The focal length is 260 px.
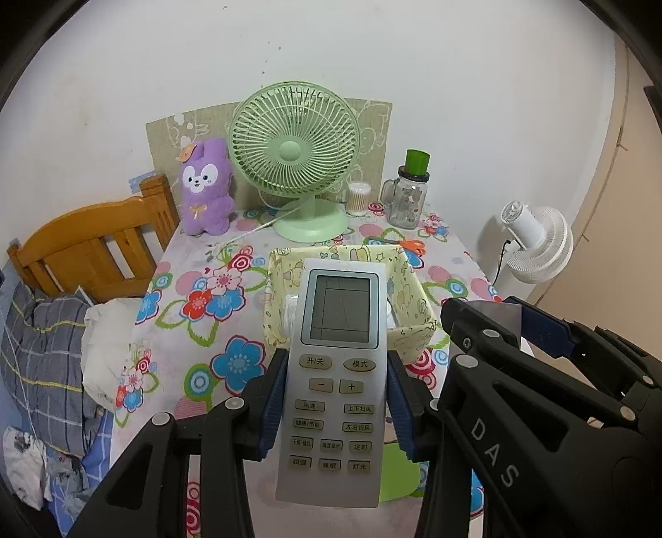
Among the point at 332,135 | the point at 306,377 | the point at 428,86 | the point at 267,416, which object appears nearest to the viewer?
the point at 267,416

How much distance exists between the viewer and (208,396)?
0.293 meters

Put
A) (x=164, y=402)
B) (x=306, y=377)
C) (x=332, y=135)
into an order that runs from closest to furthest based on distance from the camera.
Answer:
(x=306, y=377)
(x=164, y=402)
(x=332, y=135)

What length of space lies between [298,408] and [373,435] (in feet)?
0.108

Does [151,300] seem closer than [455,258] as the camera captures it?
Yes

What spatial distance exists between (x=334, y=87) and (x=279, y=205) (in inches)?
12.99

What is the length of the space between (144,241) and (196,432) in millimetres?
775

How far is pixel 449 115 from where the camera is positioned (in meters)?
0.506

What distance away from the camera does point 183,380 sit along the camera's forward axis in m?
0.303

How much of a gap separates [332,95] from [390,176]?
14.58 inches

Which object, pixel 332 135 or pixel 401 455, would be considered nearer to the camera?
pixel 401 455

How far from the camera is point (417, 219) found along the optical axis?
1.846 feet

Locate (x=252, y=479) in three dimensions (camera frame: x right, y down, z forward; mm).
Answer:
(-96, 223, 226)

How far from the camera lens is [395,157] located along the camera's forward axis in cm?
59.1

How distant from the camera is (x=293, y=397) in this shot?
0.323 feet

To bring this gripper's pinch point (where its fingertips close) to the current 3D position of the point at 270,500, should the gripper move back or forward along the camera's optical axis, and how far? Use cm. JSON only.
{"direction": "forward", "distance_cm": 8.0}

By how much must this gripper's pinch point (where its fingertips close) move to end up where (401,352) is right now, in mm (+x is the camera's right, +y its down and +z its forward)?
(82, 43, 168)

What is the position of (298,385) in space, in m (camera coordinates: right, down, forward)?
(-0.015, 0.040, 0.101)

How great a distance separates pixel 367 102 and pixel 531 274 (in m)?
0.698

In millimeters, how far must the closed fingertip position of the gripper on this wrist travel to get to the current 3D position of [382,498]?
226

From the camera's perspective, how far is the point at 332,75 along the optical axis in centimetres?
41.4

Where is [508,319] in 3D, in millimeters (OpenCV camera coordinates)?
(94, 16, 114)

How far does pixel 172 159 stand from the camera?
47.3cm

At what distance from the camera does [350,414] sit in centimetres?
9.5

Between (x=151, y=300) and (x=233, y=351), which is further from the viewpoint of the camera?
(x=151, y=300)

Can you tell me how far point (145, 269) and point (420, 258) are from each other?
0.791 m

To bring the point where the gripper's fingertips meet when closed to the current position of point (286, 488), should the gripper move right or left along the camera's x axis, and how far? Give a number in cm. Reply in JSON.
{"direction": "left", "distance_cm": 1.9}
